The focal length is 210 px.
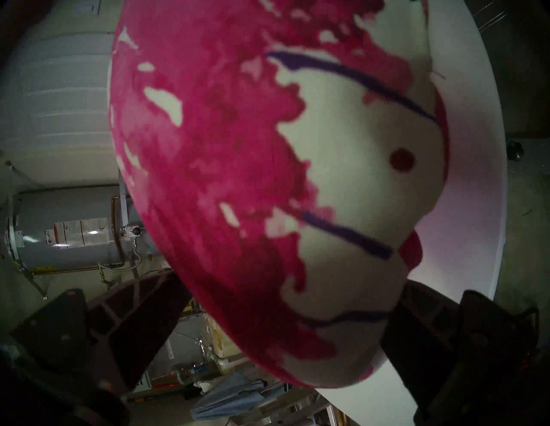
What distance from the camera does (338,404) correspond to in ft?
0.641

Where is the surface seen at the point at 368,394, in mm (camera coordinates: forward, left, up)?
(165, -89, -172)

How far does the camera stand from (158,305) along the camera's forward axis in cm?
7.5

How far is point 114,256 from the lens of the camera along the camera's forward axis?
1.385 meters

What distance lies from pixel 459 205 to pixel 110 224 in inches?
68.33

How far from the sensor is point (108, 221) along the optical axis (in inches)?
51.83

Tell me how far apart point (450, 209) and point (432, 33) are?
0.121 m

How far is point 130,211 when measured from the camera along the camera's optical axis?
1387 millimetres

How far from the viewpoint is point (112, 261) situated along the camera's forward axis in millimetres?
1393

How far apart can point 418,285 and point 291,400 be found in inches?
64.07

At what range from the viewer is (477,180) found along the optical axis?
102mm

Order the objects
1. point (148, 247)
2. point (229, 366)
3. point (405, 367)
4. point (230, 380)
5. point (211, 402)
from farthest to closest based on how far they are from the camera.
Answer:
point (148, 247), point (229, 366), point (230, 380), point (211, 402), point (405, 367)

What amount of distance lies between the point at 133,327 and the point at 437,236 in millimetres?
166

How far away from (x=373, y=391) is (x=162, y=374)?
159.7 cm

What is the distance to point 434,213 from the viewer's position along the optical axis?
12.4cm

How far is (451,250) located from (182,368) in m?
1.717

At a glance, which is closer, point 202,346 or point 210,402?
point 210,402

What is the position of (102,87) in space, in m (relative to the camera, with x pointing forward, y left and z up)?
(0.848, 0.847, 0.615)

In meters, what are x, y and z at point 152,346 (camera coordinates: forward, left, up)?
(0.070, 0.045, -0.051)

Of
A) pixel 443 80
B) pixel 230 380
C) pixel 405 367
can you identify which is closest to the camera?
pixel 405 367

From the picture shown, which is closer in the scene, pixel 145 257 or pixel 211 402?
pixel 211 402

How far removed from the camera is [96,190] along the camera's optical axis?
142.7cm

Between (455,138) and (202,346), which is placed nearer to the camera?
(455,138)
